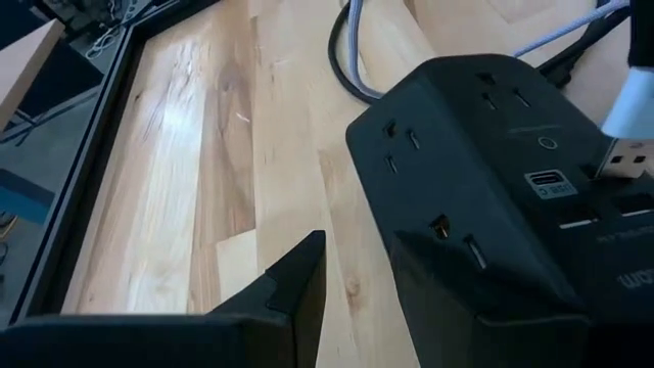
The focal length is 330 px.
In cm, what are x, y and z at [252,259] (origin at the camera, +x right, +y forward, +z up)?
(-4.3, 18.5, -4.0)

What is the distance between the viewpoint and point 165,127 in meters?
0.292

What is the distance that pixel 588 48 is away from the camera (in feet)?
0.574

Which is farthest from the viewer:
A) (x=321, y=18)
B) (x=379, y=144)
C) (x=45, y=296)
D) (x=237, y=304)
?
(x=321, y=18)

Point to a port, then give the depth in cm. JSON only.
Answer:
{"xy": [544, 180], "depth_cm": 8.5}

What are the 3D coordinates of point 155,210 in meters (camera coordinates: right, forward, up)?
(-0.126, 0.238, -0.016)

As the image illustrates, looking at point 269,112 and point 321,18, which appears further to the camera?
point 321,18

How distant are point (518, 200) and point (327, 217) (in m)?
0.113

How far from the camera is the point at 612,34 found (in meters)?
0.177

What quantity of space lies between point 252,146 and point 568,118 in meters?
0.186

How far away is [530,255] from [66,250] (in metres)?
0.290

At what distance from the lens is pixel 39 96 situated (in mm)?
2552

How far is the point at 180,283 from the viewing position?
0.638 ft

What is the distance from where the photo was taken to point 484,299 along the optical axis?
63mm

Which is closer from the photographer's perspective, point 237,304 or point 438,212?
point 237,304

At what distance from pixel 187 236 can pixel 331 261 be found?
10.3cm

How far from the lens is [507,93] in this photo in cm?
10.8

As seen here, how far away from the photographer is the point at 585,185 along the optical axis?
0.278 ft
